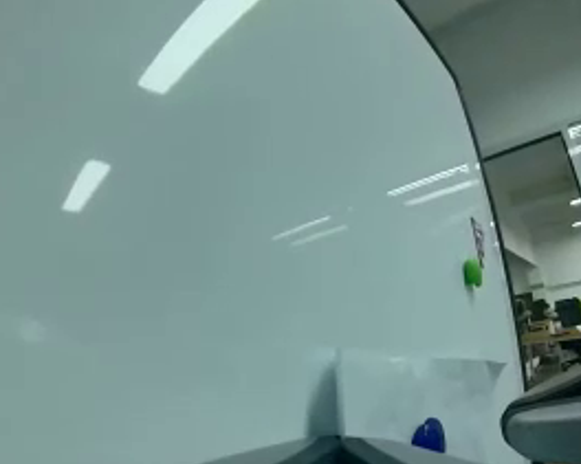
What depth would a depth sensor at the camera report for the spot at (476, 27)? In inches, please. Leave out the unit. 93.5
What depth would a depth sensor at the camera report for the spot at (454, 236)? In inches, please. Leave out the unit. 10.4
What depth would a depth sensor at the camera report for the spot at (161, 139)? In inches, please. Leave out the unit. 3.6
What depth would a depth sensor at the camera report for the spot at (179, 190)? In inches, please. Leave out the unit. 3.6
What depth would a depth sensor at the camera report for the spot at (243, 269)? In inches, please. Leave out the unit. 3.9
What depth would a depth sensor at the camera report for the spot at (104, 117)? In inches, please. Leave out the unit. 3.2
